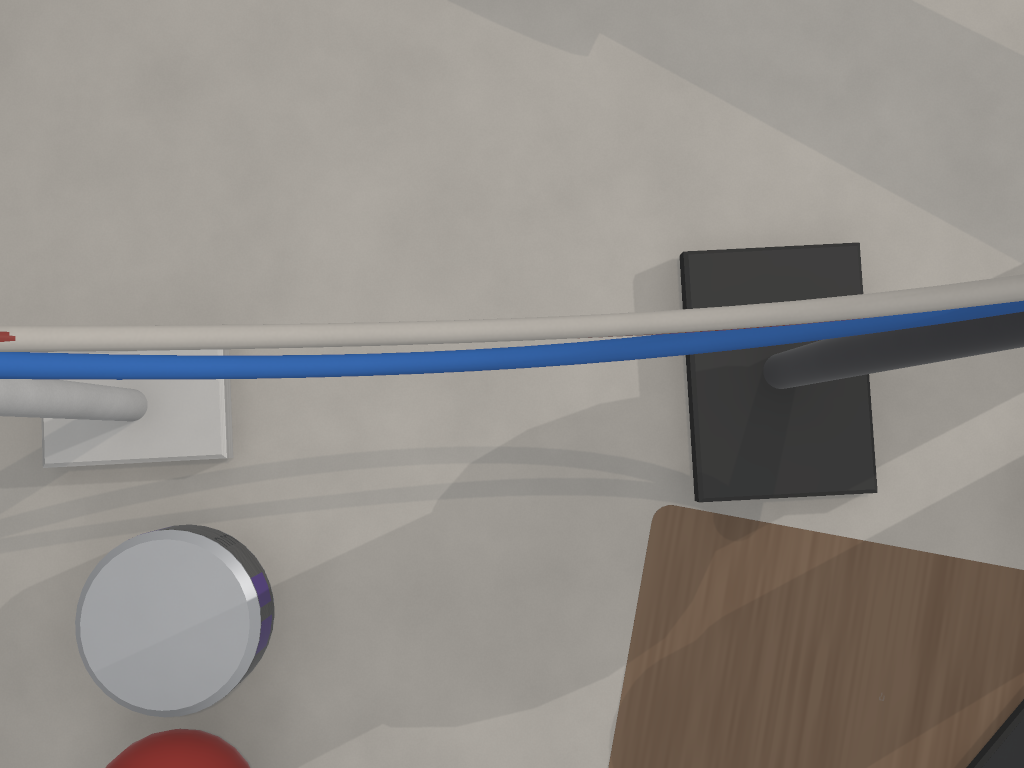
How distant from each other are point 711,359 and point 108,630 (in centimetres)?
30.7

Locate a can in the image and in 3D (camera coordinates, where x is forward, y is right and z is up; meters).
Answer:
(174, 619), at (0.448, -0.153, -0.107)

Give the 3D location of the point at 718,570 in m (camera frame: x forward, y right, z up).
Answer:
(0.484, 0.101, -0.092)

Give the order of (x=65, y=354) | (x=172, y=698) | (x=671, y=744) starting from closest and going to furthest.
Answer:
(x=65, y=354), (x=172, y=698), (x=671, y=744)

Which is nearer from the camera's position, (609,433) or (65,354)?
(65,354)

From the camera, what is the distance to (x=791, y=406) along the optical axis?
474 millimetres

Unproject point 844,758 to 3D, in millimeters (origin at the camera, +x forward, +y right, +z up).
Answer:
(479, 162, -182)

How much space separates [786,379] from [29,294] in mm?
369

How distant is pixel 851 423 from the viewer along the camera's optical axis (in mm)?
473

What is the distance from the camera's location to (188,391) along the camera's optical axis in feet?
1.553

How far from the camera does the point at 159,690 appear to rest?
0.446m

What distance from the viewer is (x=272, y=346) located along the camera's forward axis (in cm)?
21.4

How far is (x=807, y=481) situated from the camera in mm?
472

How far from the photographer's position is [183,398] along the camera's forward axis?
1.552 feet

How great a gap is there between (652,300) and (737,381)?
0.192 feet

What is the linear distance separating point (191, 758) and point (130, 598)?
0.250 ft

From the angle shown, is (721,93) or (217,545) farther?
(721,93)

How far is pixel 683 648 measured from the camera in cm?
48.2
